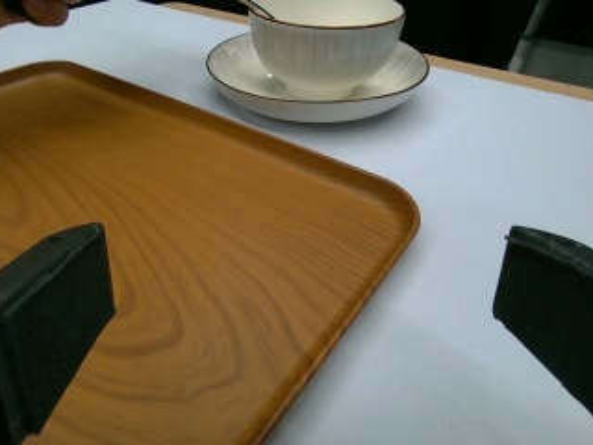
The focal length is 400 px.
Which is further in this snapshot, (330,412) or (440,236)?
(440,236)

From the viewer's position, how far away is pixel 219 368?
7.48 inches

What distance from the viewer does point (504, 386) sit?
0.197m

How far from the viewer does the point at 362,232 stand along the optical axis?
0.266 m

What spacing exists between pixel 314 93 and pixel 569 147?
0.745 feet

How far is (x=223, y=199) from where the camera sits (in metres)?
0.281

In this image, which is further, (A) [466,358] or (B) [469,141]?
(B) [469,141]

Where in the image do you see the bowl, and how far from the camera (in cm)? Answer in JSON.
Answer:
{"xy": [327, 47], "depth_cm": 33.4}

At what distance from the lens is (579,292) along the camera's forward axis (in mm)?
77

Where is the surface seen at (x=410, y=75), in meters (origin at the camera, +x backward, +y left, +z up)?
(-0.407, -0.112, 0.146)

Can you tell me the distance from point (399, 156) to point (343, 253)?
0.409 feet

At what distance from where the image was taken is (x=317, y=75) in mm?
357

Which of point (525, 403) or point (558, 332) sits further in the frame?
point (525, 403)

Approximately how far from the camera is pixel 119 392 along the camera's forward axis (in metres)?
0.177

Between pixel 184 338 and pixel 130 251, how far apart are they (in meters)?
0.073

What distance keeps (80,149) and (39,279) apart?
0.955 feet

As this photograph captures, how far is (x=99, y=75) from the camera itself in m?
0.392

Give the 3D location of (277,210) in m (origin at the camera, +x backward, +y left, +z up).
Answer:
(-0.276, 0.014, 0.008)
